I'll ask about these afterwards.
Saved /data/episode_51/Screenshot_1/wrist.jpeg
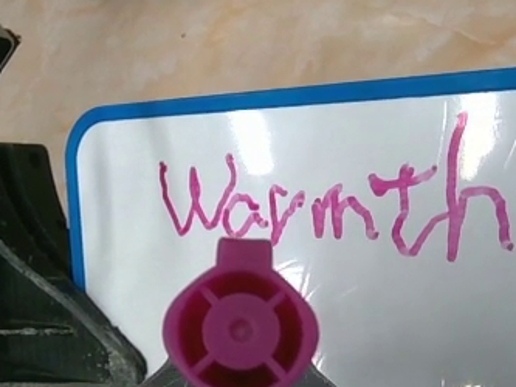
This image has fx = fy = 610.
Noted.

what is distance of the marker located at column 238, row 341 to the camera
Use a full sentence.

The marker located at column 238, row 341 is at a depth of 3 inches.

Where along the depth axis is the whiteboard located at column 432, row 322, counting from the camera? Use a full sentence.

Relative to the camera, the whiteboard located at column 432, row 322 sits at a depth of 7 inches.

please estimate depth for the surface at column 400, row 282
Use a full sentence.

The surface at column 400, row 282 is at a depth of 7 inches.

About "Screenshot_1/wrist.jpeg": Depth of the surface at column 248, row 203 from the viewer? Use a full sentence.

The range from the camera to the surface at column 248, row 203 is 8 inches.

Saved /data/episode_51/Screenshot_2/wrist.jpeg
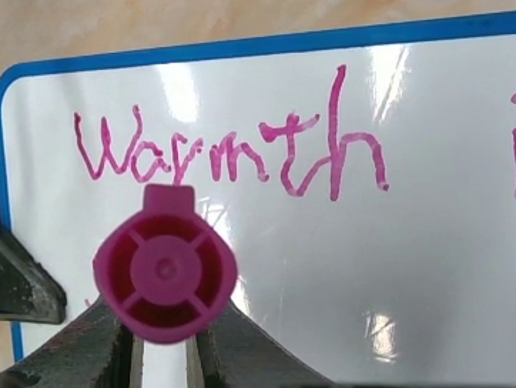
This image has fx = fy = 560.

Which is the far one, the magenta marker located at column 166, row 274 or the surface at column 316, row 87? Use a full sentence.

Comparing the magenta marker located at column 166, row 274 with the surface at column 316, row 87, the object at greater depth is the surface at column 316, row 87.

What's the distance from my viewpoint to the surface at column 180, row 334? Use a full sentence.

The surface at column 180, row 334 lies at roughly 3 inches from the camera.

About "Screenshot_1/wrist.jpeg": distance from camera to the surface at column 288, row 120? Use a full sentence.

The distance from the camera to the surface at column 288, row 120 comes out to 8 inches.

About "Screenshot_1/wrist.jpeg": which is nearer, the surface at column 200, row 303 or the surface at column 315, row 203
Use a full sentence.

Comparing the surface at column 200, row 303 and the surface at column 315, row 203, the smaller distance from the camera belongs to the surface at column 200, row 303.

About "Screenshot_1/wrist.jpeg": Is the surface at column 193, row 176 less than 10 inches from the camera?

Yes.

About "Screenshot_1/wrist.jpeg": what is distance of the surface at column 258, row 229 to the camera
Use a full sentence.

By my estimate, the surface at column 258, row 229 is 8 inches from the camera.

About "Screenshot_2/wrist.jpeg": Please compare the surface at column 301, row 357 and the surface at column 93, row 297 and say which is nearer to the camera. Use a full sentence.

Between the surface at column 301, row 357 and the surface at column 93, row 297, the one closer to the camera is the surface at column 301, row 357.

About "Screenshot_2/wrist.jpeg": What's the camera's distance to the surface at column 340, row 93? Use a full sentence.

The camera is separated from the surface at column 340, row 93 by 7 inches.

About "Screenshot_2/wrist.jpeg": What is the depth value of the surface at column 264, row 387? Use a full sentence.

The picture puts the surface at column 264, row 387 at a depth of 3 inches.

